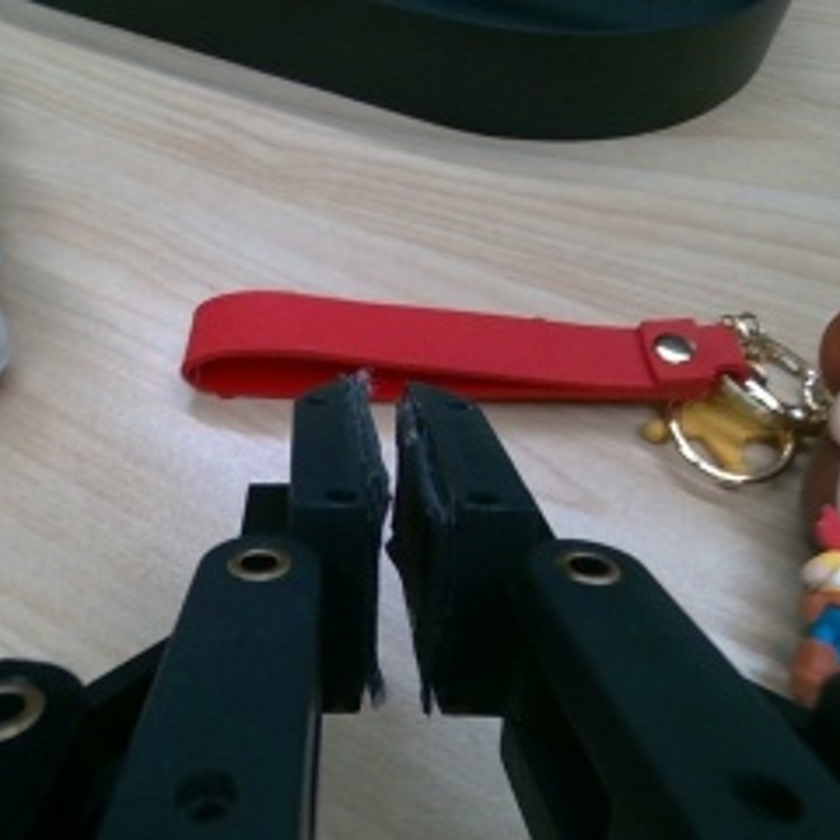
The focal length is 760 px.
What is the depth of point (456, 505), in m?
0.073
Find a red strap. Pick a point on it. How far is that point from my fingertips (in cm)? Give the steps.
Where the fingertips would meet: at (377, 463), depth ~ 11.2 cm
Red strap: at (278, 341), depth ~ 14.3 cm
Ahead = object depth - fingertip depth = 14.3 - 11.2 = 3.1 cm
Right of the fingertips ~ -1.6 cm
Down from the fingertips ~ -2.1 cm
Straight-line distance = sqrt(ahead**2 + right**2 + down**2) = sqrt(3.1**2 + (-1.6)**2 + (-2.1)**2) = 4.1 cm
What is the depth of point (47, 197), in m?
0.195
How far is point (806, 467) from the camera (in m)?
0.131
